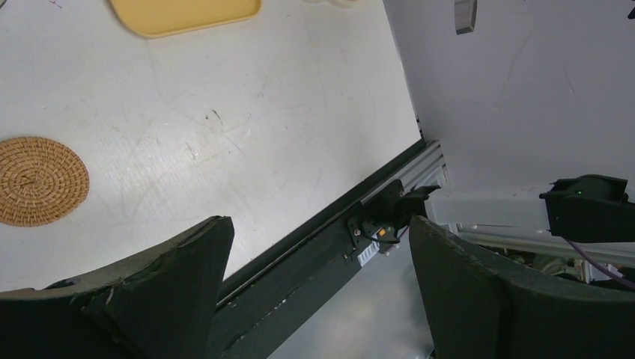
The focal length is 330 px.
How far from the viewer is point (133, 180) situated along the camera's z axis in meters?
0.420

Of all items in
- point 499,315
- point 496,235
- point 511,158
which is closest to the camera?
point 499,315

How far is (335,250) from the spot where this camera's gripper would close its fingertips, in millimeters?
517

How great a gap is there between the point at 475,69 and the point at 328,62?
353 millimetres

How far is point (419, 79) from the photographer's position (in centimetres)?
83.2

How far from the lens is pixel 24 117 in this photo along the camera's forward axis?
1.154 feet

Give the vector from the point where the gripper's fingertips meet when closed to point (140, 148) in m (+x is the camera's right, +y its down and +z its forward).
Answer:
(-0.238, -0.064, 0.276)

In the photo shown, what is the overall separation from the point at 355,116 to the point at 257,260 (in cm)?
35.1

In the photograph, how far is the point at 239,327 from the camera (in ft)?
1.712

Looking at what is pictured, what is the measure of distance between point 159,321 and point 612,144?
32.95 inches

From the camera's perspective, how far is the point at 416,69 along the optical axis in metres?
0.823

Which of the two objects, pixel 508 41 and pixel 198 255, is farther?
pixel 508 41

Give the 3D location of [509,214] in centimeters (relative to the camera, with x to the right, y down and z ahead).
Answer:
(26.0, 4.3, 44.8)

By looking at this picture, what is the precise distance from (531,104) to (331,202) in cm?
48.5

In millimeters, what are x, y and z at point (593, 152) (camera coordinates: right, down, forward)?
(561, -64, 664)

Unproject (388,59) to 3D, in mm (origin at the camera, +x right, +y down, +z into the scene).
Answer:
(152, -285, 746)

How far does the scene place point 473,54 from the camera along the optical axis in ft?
2.357

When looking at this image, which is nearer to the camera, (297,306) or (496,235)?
(297,306)

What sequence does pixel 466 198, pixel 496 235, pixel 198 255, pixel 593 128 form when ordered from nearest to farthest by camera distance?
pixel 198 255 < pixel 466 198 < pixel 593 128 < pixel 496 235

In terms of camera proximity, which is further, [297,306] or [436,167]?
[436,167]

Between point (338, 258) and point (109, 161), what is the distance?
0.430 metres

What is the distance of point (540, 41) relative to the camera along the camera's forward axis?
629mm

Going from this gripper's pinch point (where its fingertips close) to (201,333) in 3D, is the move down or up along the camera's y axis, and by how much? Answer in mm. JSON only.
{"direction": "down", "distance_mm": 35}

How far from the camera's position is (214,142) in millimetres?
489

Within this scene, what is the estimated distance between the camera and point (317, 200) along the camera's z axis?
618mm

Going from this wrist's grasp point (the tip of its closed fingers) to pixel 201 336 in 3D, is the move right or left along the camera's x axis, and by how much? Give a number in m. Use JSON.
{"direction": "left", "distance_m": 0.042}

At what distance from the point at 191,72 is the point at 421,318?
2.576 ft
